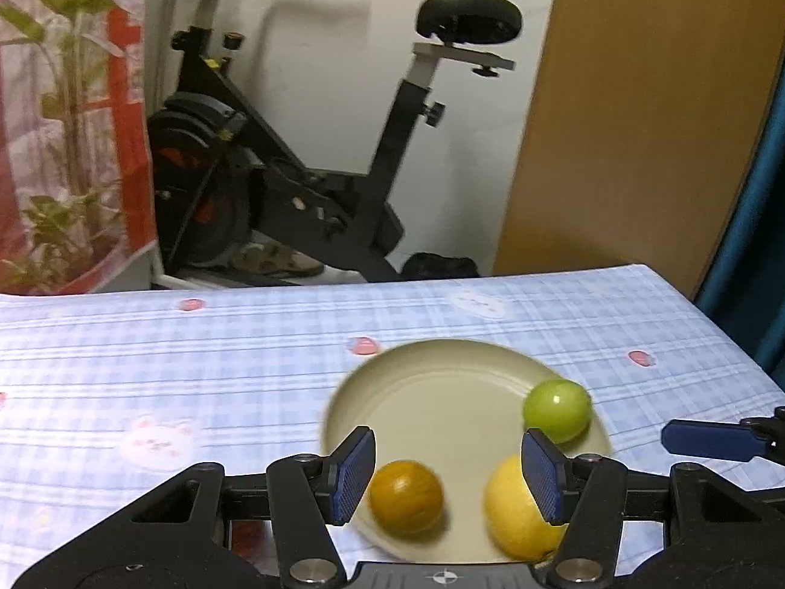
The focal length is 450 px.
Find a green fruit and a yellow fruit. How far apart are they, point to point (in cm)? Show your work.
Green fruit: at (557, 410), depth: about 29.1 cm
Yellow fruit: at (515, 511), depth: about 22.2 cm
Offset in the image plane: about 5.7 cm
Depth offset = 29.1 - 22.2 = 6.9 cm
Total distance = sqrt(offset in the image plane^2 + depth offset^2) = sqrt(5.7^2 + 6.9^2) = 8.9 cm
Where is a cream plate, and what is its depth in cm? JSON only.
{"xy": [448, 382], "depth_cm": 34.6}
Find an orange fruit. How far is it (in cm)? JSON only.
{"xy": [407, 496], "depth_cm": 23.0}
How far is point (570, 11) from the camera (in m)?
0.430
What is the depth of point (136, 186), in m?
0.868
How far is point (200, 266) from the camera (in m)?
1.168
